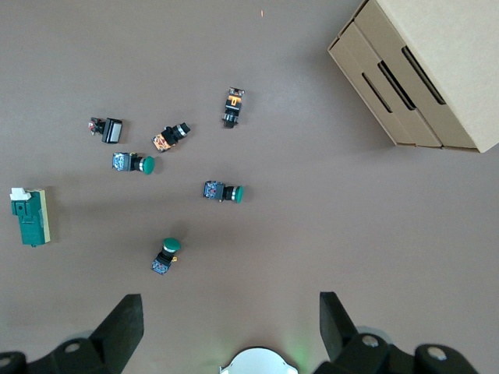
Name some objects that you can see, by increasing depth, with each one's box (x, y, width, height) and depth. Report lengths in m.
1. beige drawer cabinet: [328, 0, 171, 152], 0.363 m
2. small blue robot: [203, 181, 41, 22], 0.626 m
3. teal plastic box: [11, 188, 39, 59], 0.633 m
4. small blue robot: [151, 238, 30, 37], 0.659 m

